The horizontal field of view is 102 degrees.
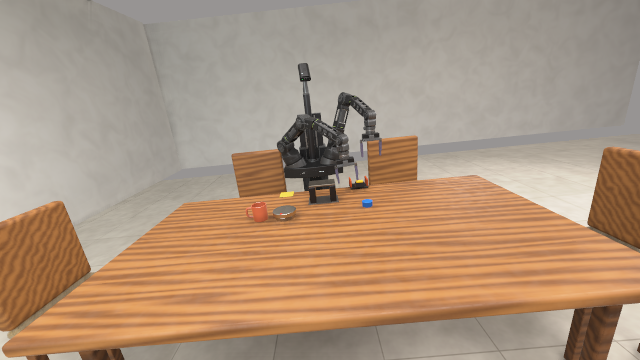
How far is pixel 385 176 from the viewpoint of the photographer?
7.722 feet

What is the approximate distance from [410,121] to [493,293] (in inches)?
238.93

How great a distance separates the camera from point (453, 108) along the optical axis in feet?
20.47

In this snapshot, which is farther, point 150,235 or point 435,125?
point 435,125

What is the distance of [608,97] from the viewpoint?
6204 millimetres

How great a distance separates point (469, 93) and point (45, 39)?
765.7 cm

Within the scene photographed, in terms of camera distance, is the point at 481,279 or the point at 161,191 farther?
the point at 161,191

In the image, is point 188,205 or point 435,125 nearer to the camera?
point 188,205

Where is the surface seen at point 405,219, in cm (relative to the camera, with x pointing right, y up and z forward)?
(40.6, -18.8, 124.2)

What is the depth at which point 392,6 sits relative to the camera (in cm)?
559.9

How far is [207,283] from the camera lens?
36.58 inches

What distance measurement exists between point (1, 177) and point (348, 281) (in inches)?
162.49

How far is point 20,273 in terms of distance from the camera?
119.8 cm

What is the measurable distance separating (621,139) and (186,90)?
361.00 inches

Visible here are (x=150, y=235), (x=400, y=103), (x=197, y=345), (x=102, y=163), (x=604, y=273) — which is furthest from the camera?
(x=400, y=103)

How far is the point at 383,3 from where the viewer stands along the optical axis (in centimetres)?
558.1

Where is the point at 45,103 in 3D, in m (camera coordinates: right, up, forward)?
(-3.581, 0.998, 3.408)

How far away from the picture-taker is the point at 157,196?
179.87 inches

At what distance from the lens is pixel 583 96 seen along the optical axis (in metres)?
6.19

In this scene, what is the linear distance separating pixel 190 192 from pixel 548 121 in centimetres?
820.0

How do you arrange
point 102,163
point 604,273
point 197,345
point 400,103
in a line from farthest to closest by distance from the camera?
1. point 400,103
2. point 102,163
3. point 197,345
4. point 604,273

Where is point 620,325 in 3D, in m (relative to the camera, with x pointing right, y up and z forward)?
(1.650, -0.799, 1.435)

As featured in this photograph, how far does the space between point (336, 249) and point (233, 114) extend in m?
5.89
